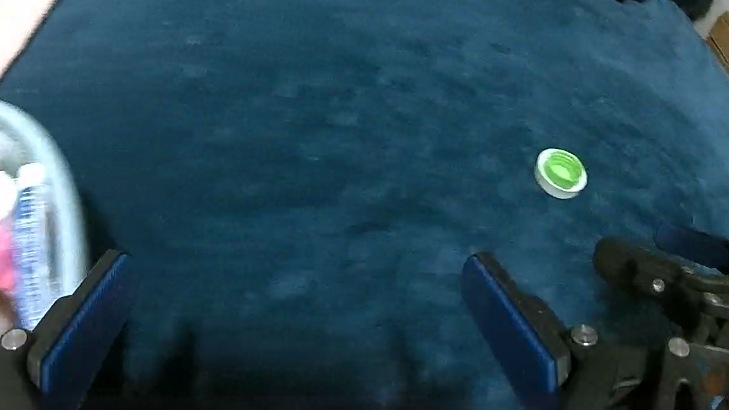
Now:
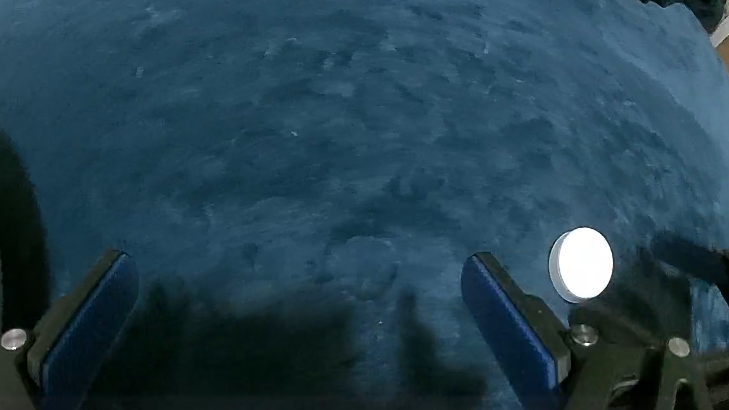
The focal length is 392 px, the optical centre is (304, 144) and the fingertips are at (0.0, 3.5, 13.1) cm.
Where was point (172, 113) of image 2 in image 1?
[214, 149]
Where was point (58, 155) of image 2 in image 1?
[123, 187]
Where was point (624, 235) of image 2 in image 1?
[601, 215]
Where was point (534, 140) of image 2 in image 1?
[514, 144]
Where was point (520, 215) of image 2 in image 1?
[503, 205]
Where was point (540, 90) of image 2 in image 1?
[517, 101]
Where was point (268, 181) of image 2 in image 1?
[296, 195]
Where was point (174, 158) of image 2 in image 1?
[220, 184]
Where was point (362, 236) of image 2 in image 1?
[372, 239]
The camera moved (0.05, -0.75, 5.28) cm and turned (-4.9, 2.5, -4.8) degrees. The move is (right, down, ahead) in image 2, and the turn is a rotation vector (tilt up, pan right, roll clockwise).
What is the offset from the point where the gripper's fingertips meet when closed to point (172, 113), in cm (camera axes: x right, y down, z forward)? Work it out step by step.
Match in image 1: (214, 149)
Lens distortion: too large to triangulate
Estimated depth: about 20.3 cm
Right of the camera: about -7.1 cm
Down from the camera: about -1.7 cm
Offset = (right, down, depth) - fingertips = (-7.1, -1.7, 20.3) - (0.0, 3.5, 13.1) = (-7.1, -5.2, 7.2) cm
Would the fingertips close on that exact spot? no
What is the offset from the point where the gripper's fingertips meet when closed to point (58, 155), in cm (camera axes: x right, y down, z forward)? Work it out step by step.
Match in image 1: (123, 187)
Lens distortion: too large to triangulate
Estimated depth: about 18.1 cm
Right of the camera: about -13.3 cm
Down from the camera: about 0.6 cm
Offset = (right, down, depth) - fingertips = (-13.3, 0.6, 18.1) - (0.0, 3.5, 13.1) = (-13.3, -2.9, 5.0) cm
Would the fingertips close on that exact spot? no
